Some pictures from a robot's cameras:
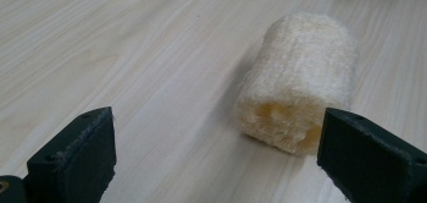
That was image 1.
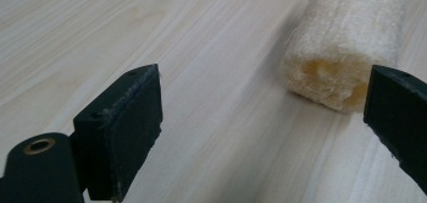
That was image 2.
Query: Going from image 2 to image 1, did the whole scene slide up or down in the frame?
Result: Down.
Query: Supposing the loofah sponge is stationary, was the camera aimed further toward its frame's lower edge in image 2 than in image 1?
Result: Yes.
